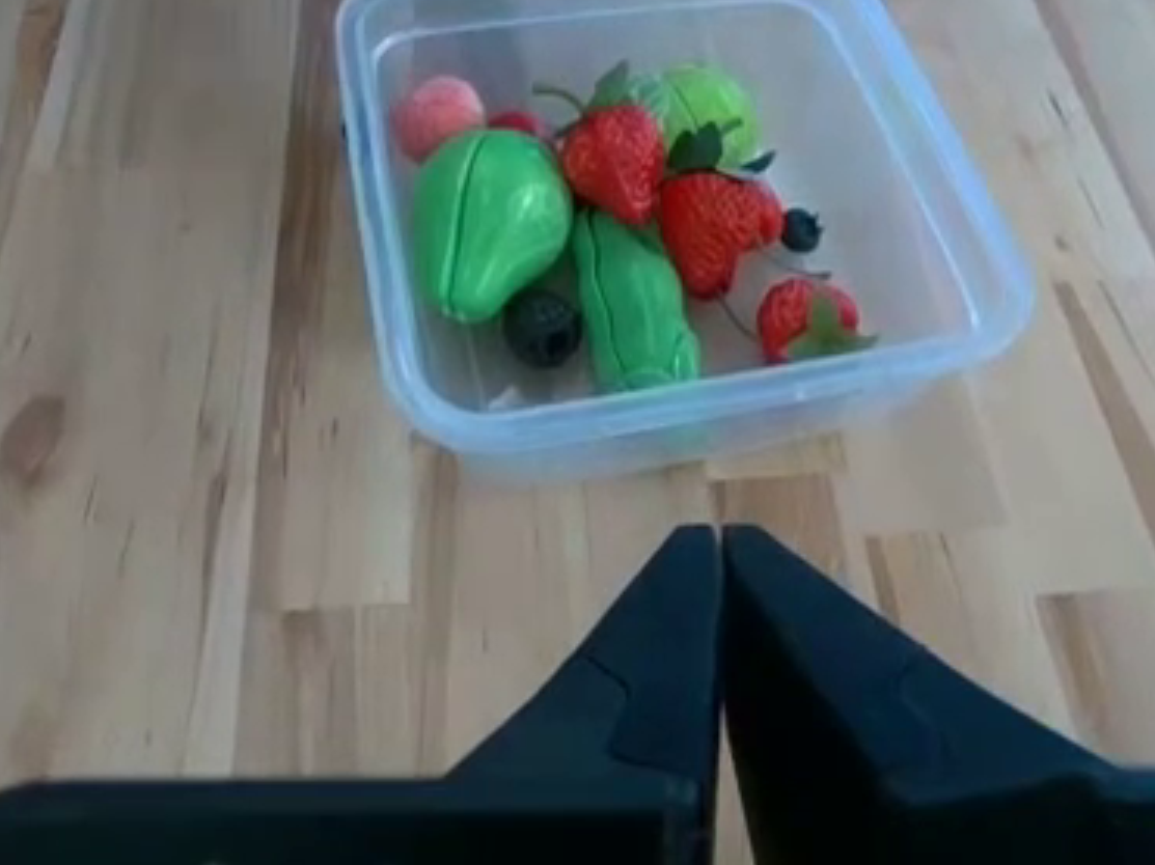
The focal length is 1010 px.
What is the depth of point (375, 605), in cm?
28.0
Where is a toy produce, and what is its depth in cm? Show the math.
Position in the image: (493, 203)
Endpoints: (493, 132), (493, 315)
Span in the image = 315 - 132 = 183 px
Physical span: about 5.6 cm
Distance from the camera = focal length * physical span / span in the image = 1010 * 5.6 / 183 = 30.9 cm
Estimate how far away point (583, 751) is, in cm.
6.1
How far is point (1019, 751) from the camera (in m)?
0.06
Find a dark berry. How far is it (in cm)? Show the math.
Position in the image: (540, 315)
Endpoints: (543, 290), (543, 368)
Span in the image = 368 - 290 = 78 px
Physical span: about 2.4 cm
Distance from the camera = focal length * physical span / span in the image = 1010 * 2.4 / 78 = 31.1 cm
